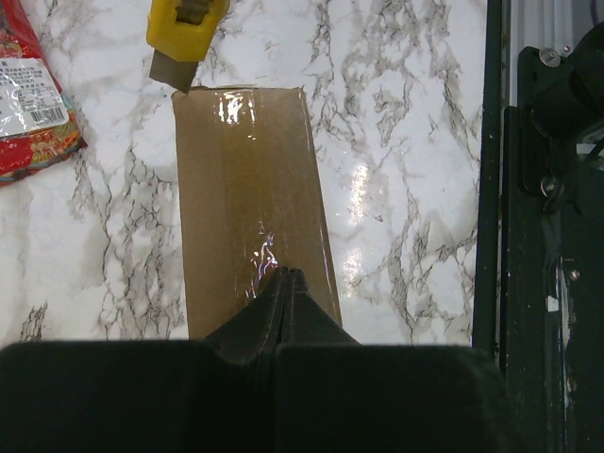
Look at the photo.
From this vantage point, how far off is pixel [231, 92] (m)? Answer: 0.170
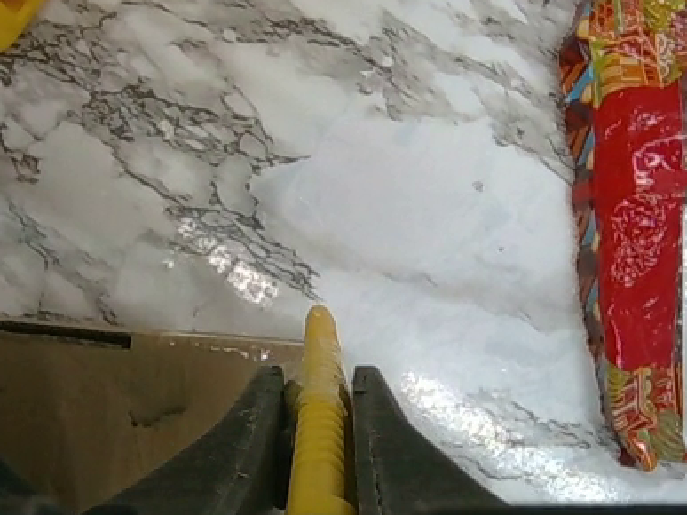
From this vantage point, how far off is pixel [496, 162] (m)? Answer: 0.294
